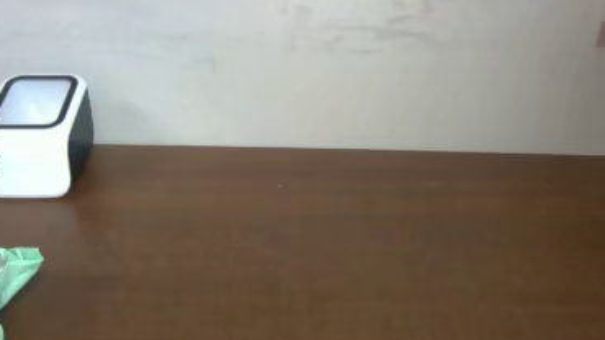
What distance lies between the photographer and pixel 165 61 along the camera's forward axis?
0.599 meters

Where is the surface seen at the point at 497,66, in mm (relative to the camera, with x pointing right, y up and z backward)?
(217, 114, -604)

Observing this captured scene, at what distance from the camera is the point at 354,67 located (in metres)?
0.604

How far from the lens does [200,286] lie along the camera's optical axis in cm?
39.4

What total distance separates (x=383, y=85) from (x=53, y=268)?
394mm

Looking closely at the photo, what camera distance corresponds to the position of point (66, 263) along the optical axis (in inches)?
16.26

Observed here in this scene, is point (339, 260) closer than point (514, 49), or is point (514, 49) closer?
point (339, 260)

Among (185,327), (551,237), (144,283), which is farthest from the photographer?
(551,237)

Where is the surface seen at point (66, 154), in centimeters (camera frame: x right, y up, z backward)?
(-22.2, 1.4, -49.3)

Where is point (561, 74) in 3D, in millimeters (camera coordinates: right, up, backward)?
(289, 106, -608)

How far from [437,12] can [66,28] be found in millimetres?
400

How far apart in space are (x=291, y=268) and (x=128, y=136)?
0.319 metres

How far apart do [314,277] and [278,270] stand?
0.029m

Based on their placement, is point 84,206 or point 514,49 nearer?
point 84,206

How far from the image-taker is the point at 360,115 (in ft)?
2.060

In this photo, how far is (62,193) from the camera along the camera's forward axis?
0.506m

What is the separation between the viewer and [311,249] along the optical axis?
0.444 m

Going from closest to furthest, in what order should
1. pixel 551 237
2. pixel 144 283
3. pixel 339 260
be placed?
1. pixel 144 283
2. pixel 339 260
3. pixel 551 237

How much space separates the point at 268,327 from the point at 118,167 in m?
0.306

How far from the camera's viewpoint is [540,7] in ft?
1.889

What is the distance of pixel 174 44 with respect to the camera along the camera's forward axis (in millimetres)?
591

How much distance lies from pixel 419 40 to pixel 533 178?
0.642 feet

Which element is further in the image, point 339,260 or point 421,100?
point 421,100
